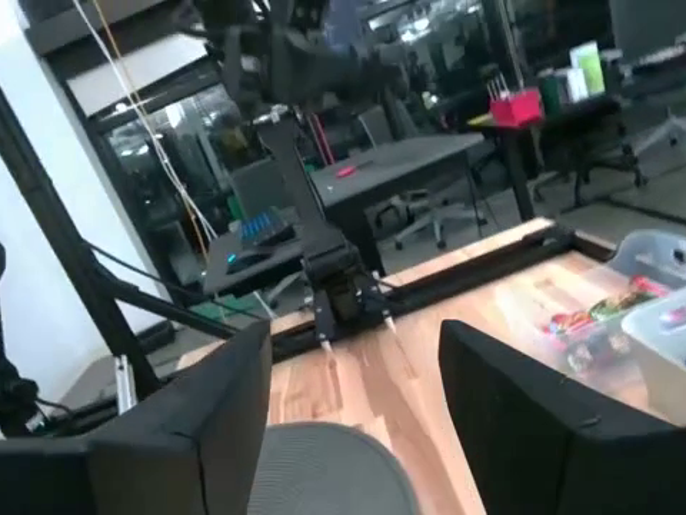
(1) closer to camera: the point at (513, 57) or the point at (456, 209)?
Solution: point at (513, 57)
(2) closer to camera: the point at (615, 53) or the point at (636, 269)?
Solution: point at (636, 269)
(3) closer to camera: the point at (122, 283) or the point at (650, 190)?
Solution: point at (122, 283)
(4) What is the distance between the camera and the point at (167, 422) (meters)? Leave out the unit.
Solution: 0.06
